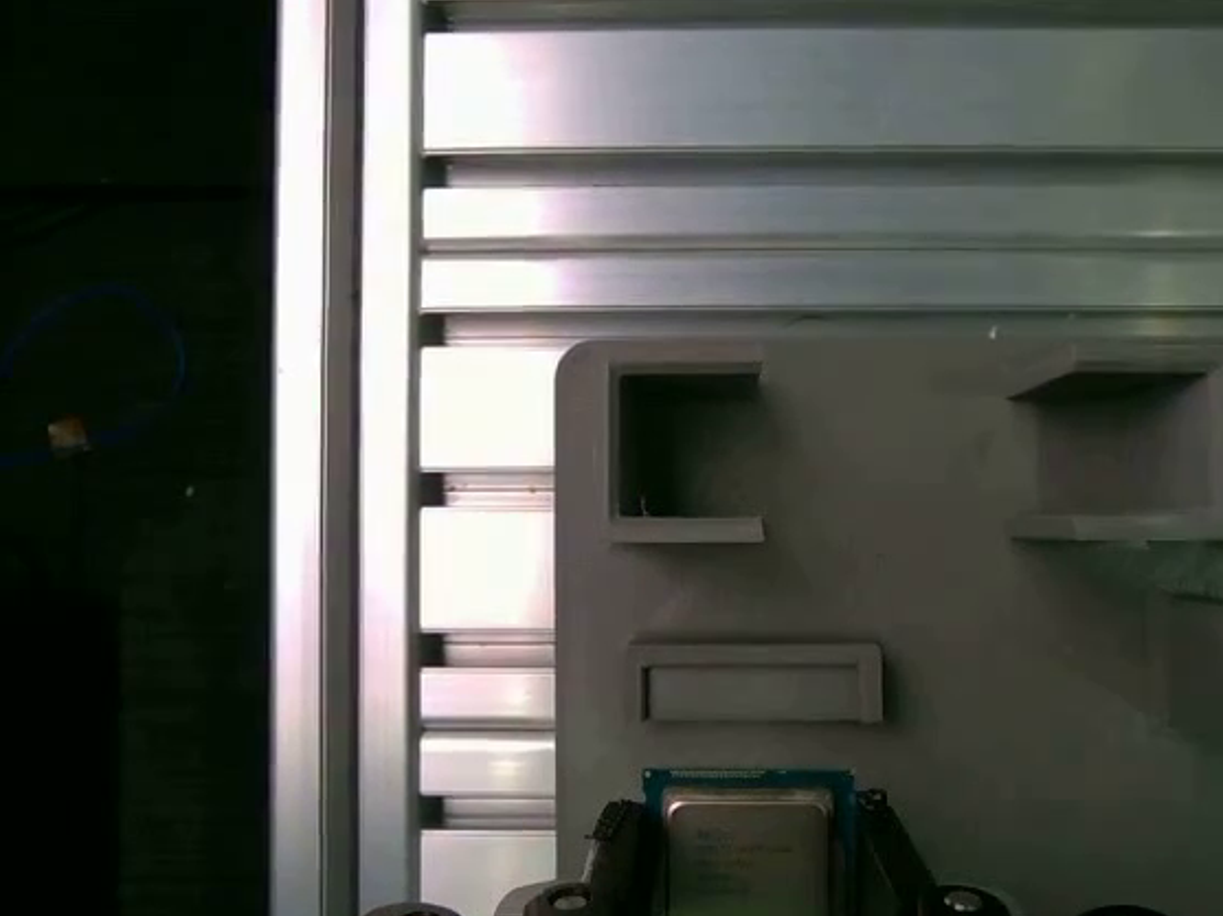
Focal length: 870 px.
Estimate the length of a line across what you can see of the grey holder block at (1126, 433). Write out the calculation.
Real size ≈ 3.9 cm
Edges: (1126, 345), (1126, 539)
Size in pixels = 539 - 345 = 194 px
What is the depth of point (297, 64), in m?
0.217
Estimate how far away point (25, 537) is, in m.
1.073
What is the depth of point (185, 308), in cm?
108.4
